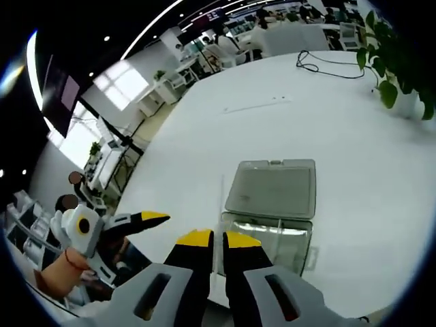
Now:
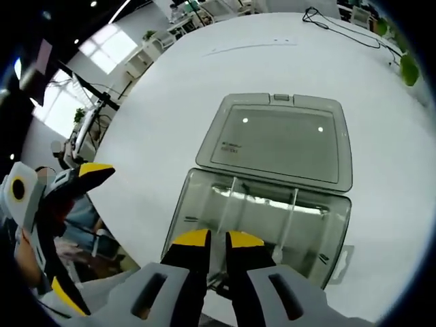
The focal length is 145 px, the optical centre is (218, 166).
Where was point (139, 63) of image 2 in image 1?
[151, 102]
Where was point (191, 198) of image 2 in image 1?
[222, 229]
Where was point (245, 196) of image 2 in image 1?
[255, 226]
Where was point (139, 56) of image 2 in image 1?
[151, 95]
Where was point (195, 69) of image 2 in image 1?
[212, 128]
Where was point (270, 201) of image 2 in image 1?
[269, 228]
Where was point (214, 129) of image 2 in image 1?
[234, 186]
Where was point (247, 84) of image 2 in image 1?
[253, 147]
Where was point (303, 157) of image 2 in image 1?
[287, 200]
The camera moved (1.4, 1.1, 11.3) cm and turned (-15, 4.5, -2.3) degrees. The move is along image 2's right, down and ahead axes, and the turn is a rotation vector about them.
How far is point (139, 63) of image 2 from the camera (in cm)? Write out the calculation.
Same point in image 1: (151, 102)
Lens distortion: too large to triangulate
Depth ≈ 308.9 cm
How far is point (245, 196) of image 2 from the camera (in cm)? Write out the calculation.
Same point in image 1: (255, 226)
Lens distortion: too large to triangulate
Depth ≈ 16.1 cm
